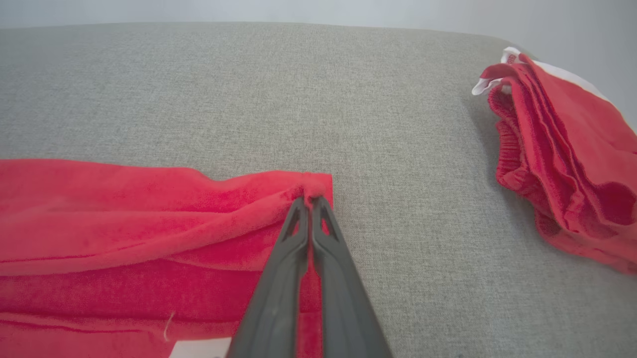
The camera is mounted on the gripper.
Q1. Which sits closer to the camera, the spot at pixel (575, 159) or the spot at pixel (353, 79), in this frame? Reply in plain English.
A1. the spot at pixel (575, 159)

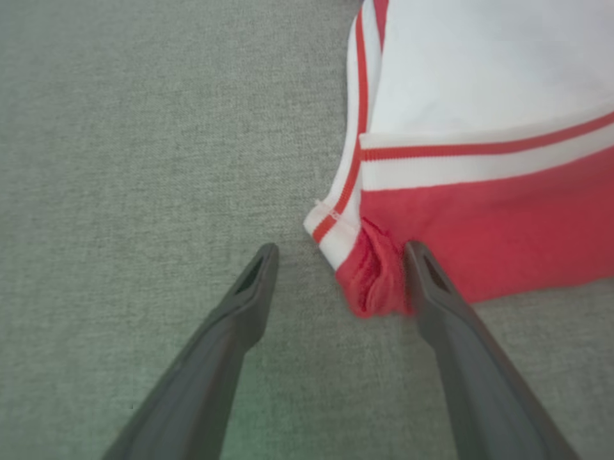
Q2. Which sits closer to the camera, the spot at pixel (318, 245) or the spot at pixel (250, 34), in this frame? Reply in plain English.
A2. the spot at pixel (318, 245)

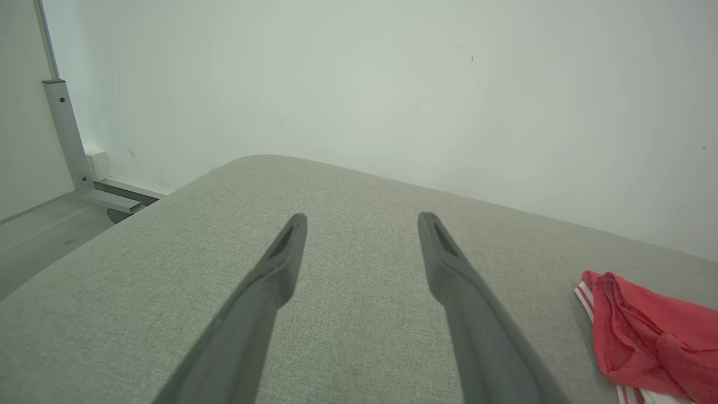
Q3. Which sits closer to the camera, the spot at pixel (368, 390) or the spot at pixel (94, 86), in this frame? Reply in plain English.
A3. the spot at pixel (368, 390)

